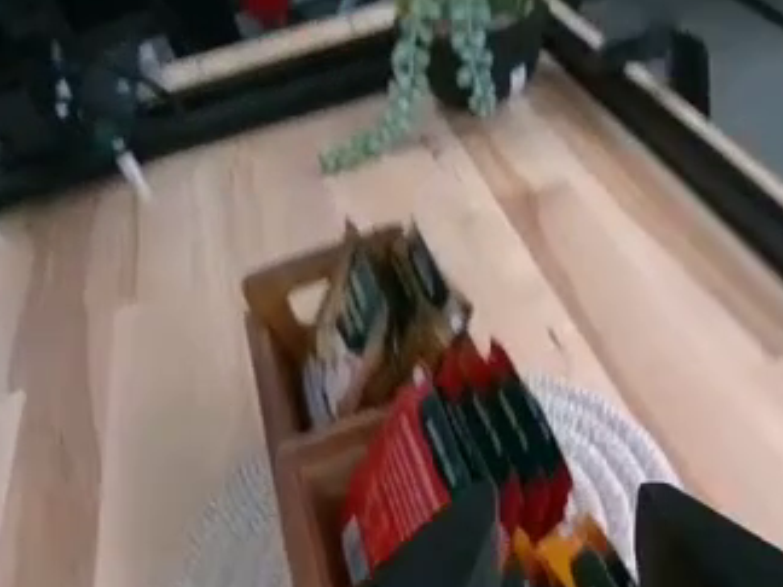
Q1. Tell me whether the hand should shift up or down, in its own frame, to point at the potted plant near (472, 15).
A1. up

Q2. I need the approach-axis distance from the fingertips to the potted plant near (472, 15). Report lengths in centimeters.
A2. about 42.3 cm

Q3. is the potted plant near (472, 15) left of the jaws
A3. yes

